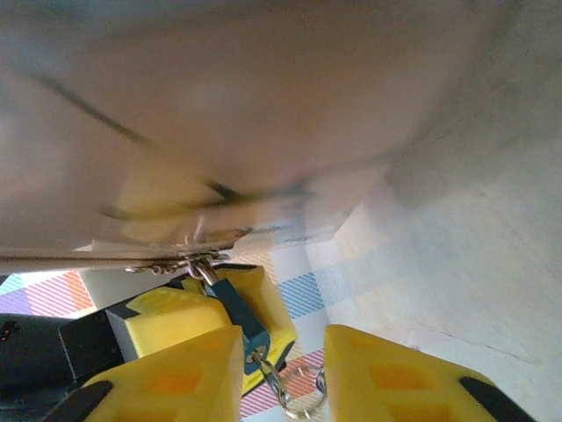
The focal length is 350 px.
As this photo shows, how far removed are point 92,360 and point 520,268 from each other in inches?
6.71

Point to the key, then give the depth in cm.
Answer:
(261, 356), 11.9 cm

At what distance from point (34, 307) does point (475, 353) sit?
84.5cm

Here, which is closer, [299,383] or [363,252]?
[363,252]

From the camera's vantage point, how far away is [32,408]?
7.70 inches

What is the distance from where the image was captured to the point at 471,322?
0.149 metres

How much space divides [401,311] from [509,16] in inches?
7.61

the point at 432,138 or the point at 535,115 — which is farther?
the point at 432,138

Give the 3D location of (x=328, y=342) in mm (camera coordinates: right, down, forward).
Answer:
(13, 31, 83)

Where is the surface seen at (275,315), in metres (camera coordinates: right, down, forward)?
(-0.001, 0.038, 0.127)

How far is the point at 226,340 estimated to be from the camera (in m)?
0.080

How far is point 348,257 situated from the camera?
34.1cm

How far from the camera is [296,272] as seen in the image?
778 millimetres

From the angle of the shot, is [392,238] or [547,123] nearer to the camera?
[547,123]

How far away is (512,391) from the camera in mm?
135

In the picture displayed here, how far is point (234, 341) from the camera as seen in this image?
3.21 inches

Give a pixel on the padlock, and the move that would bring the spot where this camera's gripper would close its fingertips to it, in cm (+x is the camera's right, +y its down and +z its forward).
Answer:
(235, 309), offset (-1.5, -0.3, 1.9)

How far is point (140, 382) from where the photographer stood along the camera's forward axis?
0.065 m
